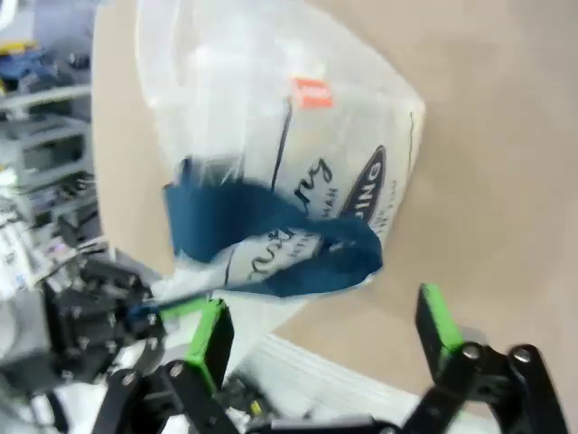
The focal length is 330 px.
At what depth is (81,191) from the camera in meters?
1.842

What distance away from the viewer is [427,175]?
357 millimetres

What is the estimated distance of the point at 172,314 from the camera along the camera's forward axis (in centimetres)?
22.5

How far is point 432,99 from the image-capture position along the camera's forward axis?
1.070 ft

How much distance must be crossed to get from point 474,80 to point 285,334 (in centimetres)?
47.6

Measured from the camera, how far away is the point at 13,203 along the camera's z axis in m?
1.511

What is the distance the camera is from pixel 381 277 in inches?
16.77

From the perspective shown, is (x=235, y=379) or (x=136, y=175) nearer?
(x=136, y=175)

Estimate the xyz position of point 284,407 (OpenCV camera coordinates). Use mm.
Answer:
(-16, 521, 836)

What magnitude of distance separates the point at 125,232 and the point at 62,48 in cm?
258.3

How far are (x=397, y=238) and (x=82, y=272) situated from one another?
35.0 cm

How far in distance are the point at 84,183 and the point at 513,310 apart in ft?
7.253

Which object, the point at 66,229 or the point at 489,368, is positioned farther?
the point at 66,229

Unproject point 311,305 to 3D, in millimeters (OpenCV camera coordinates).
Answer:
(33, 126, 499)

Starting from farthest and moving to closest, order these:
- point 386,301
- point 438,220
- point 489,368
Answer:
point 386,301 → point 438,220 → point 489,368

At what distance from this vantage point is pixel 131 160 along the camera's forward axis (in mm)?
605

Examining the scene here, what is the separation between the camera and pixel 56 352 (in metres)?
0.174

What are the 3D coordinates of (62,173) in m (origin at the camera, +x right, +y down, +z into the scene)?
(-1.376, -0.309, 1.642)

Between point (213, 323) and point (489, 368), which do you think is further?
point (213, 323)

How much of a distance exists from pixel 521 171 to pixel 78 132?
2.068 meters

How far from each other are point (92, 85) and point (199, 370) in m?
0.757

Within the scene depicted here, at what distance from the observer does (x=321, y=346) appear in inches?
20.40

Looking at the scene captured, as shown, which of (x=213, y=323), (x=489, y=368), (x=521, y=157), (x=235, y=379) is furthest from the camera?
(x=235, y=379)
